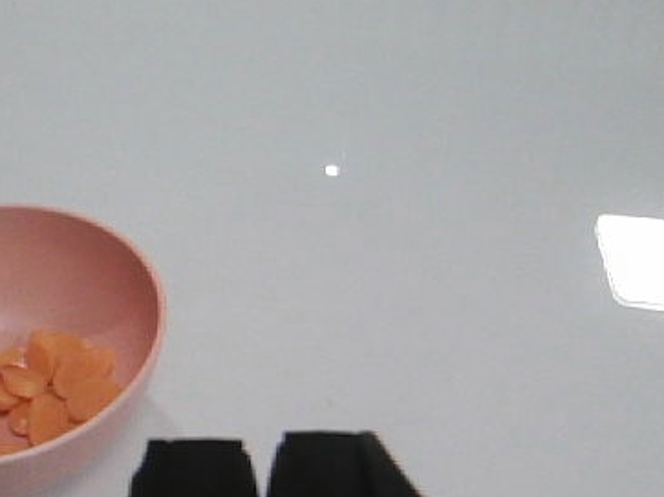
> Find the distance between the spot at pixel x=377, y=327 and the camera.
around 16.9 inches
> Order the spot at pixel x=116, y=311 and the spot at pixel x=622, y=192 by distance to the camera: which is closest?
the spot at pixel x=116, y=311
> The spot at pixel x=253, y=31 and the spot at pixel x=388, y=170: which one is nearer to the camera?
the spot at pixel x=388, y=170
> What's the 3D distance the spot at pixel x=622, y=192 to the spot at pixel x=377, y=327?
around 7.5 inches
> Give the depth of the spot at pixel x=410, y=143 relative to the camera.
around 21.6 inches
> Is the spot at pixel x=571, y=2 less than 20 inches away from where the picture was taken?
nope
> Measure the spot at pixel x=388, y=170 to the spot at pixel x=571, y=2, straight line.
around 11.0 inches
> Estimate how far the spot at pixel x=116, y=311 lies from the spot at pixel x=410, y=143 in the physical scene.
around 9.2 inches
